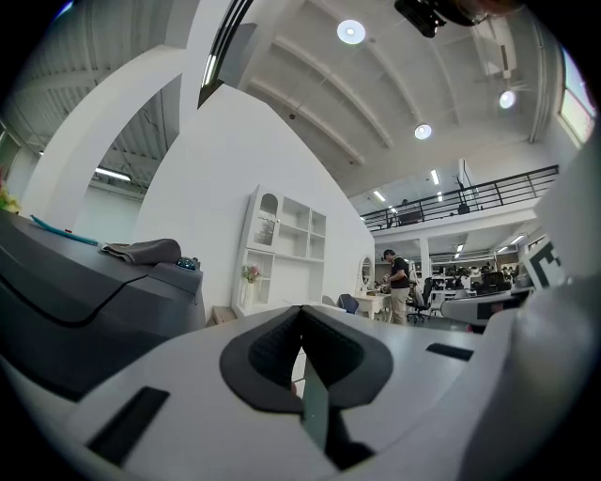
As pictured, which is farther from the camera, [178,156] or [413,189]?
[413,189]

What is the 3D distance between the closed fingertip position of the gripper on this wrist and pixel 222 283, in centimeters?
141.1

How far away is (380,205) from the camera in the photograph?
17.435 ft

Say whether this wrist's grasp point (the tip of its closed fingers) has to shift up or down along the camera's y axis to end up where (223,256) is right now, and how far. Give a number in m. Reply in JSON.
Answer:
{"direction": "down", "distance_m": 0.126}

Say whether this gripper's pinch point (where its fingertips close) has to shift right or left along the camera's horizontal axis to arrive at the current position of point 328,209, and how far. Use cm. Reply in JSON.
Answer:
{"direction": "right", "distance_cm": 46.7}

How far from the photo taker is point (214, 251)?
1.239 m

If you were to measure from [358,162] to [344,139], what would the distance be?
120.9 centimetres

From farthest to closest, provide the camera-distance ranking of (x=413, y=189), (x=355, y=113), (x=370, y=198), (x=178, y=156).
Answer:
(x=370, y=198)
(x=413, y=189)
(x=355, y=113)
(x=178, y=156)

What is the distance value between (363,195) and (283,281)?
5.508 metres

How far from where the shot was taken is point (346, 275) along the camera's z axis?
2.362 m

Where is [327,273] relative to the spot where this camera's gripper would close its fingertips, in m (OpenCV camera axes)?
(0.410, 0.477, 1.964)

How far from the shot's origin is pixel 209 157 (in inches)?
50.61

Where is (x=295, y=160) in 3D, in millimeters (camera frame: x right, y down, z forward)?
(-63, -1209, 2016)

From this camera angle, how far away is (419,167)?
3751mm

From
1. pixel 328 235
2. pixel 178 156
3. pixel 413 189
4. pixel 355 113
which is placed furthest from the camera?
pixel 413 189

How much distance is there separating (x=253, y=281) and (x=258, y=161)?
57.25 inches

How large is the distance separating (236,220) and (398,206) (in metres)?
5.215

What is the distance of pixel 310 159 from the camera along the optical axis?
2.228 meters

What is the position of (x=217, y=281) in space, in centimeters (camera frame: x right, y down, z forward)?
(-78.3, 40.9, 121.6)

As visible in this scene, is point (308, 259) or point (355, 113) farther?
point (355, 113)

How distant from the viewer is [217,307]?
113.6 centimetres

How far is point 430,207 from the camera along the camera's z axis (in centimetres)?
349.7

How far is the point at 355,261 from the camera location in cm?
257.4

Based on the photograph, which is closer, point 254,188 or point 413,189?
point 254,188

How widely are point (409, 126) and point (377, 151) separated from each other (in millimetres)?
1622

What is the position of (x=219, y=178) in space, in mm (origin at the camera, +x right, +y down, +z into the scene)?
(-858, -641, 1337)

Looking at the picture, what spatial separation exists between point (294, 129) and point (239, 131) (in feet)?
11.282
